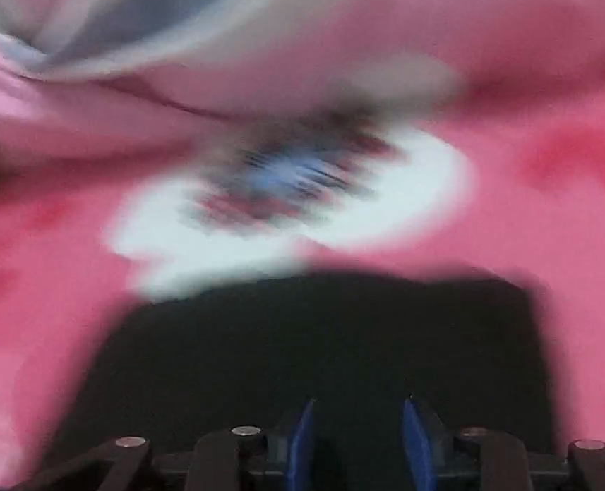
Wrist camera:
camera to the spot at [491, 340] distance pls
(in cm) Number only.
18.8

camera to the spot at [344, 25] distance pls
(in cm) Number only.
29.3

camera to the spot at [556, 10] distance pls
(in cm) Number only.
27.6

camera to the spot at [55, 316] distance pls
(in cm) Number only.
30.5

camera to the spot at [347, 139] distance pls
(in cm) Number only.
34.3

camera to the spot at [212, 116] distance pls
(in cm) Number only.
39.3

